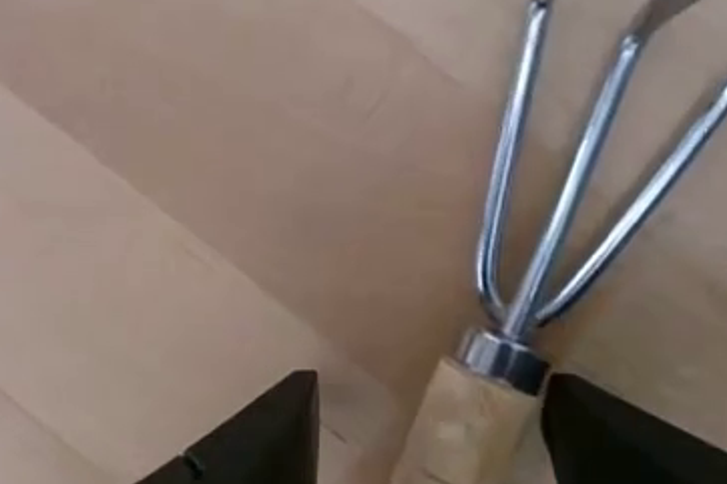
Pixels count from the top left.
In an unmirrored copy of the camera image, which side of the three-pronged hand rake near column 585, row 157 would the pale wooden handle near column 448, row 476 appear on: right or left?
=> Left.
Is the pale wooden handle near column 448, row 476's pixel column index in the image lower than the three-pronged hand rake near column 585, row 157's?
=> Yes.
